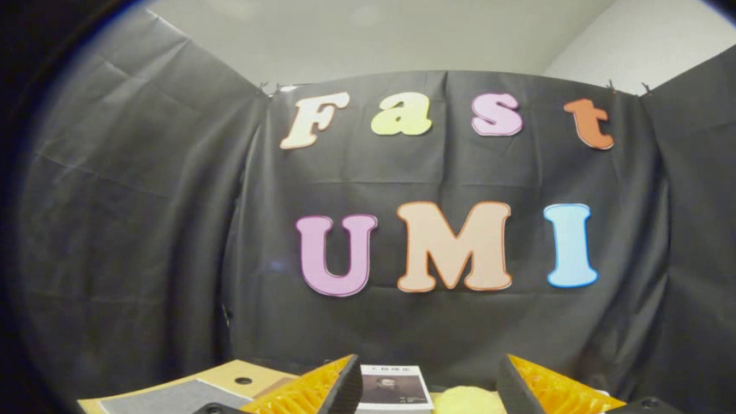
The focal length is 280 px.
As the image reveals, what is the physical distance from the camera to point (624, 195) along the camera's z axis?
26.66 inches

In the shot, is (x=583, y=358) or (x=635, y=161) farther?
(x=635, y=161)

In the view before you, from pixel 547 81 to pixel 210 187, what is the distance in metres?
1.47

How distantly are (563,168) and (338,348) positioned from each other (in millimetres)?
1086

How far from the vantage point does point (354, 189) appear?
1.03 m

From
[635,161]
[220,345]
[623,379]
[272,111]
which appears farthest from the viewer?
[272,111]

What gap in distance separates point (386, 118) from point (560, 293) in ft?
3.15

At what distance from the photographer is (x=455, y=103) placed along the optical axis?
3.235 feet

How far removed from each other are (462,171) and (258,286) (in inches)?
36.25

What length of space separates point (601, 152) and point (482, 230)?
23.38 inches

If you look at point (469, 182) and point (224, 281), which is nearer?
point (469, 182)

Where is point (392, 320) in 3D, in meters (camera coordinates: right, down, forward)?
(0.070, 0.427, 0.860)

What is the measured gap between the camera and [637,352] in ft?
1.55

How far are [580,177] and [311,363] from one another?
1256mm

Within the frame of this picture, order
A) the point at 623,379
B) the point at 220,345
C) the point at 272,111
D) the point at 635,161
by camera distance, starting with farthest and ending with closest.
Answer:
the point at 272,111, the point at 220,345, the point at 635,161, the point at 623,379

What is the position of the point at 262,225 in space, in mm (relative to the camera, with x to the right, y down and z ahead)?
(-441, 68, 1113)

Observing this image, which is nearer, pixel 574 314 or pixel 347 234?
pixel 574 314

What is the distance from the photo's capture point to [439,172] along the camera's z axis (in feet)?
3.06

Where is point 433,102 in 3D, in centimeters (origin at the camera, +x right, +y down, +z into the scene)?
(23.0, -47.9, 101.8)

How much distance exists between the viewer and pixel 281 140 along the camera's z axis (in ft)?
3.98

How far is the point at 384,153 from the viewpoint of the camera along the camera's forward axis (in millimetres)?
1028

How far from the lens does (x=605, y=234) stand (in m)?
0.68

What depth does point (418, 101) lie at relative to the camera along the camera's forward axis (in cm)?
104.4
